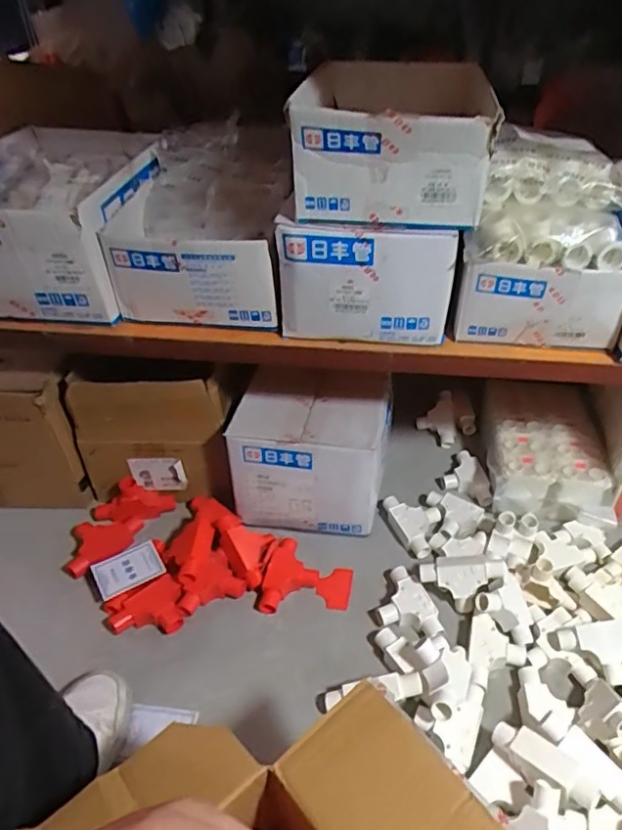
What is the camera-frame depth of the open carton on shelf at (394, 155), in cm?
66.2
